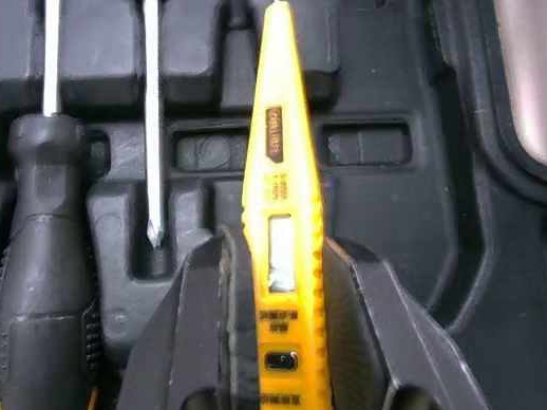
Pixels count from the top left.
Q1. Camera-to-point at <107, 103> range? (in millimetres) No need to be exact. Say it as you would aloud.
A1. one hundred fourteen millimetres

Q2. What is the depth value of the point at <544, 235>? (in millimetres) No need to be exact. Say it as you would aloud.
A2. one hundred fourteen millimetres

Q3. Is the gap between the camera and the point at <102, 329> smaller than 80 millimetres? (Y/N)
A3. N

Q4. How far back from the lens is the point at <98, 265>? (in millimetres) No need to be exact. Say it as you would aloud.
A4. one hundred five millimetres

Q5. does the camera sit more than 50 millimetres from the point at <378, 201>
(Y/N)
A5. Y

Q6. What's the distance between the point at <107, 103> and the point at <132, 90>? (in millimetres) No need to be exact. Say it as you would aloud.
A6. nine millimetres

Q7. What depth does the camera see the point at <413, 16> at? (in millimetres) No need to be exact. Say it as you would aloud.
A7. one hundred twenty-eight millimetres

